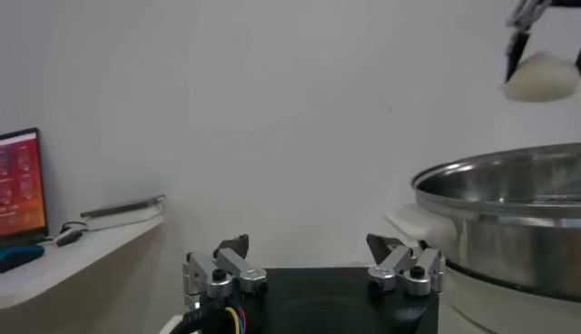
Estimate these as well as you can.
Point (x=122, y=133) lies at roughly 26.4 inches from the camera.
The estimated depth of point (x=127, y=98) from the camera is 26.0 inches.
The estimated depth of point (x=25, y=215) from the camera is 26.0 inches.
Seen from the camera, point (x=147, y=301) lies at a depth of 28.4 inches.
